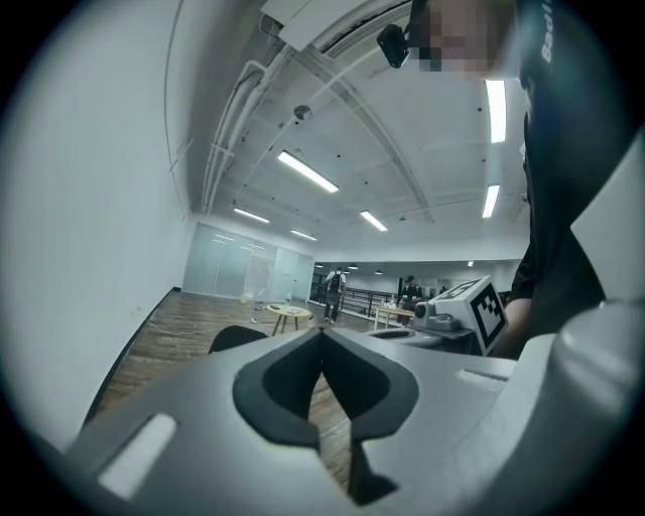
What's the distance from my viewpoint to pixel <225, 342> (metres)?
0.74

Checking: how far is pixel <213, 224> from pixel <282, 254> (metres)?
2.82

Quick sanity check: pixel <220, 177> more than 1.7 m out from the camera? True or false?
True.

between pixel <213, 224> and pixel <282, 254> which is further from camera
pixel <282, 254>

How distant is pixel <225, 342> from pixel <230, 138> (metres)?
2.29

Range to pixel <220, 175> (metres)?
2.34

